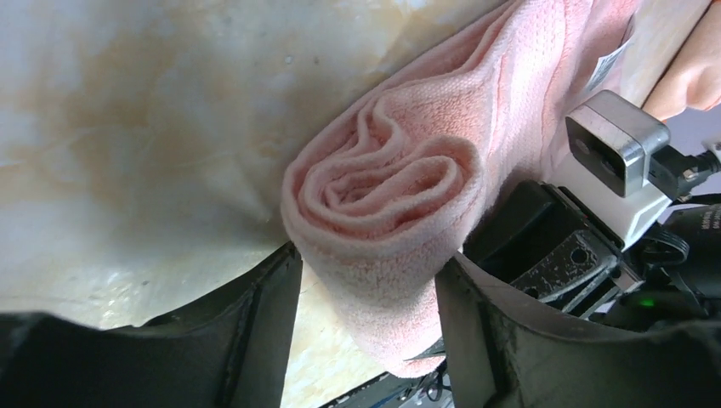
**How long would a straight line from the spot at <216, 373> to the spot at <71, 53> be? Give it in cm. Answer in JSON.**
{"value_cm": 6.8}

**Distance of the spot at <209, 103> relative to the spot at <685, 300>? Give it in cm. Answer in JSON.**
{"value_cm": 28.3}

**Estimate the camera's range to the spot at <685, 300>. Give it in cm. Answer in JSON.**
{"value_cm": 22.3}

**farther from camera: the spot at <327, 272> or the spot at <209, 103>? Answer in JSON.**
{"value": "spot at <327, 272>"}

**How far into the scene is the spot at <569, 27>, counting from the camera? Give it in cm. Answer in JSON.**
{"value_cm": 18.6}

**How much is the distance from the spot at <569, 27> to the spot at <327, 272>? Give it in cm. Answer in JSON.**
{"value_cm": 17.5}

